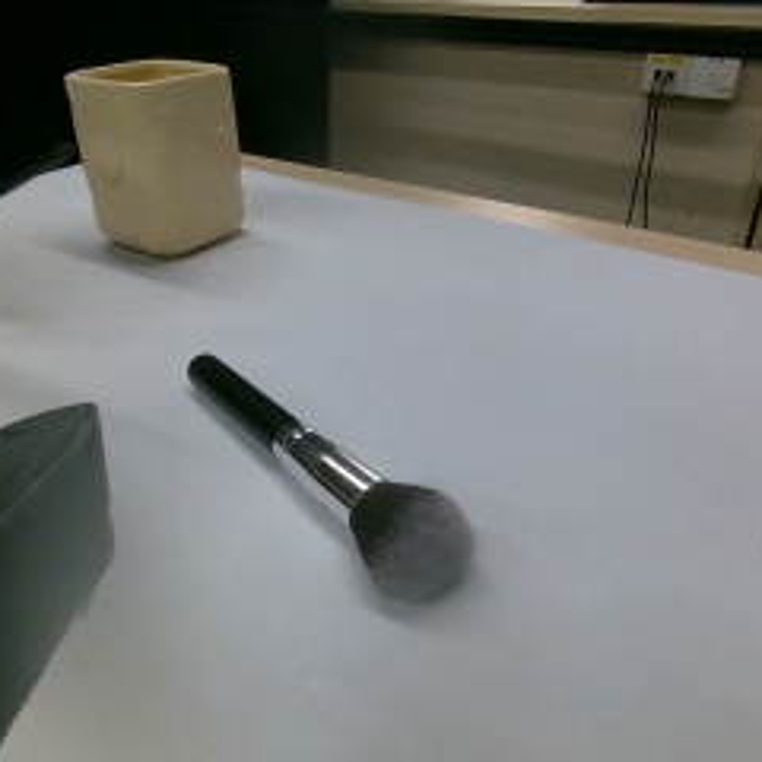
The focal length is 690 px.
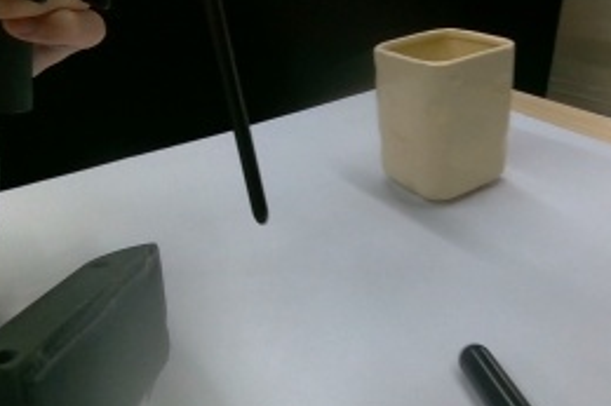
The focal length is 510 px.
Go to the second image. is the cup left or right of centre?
Right.
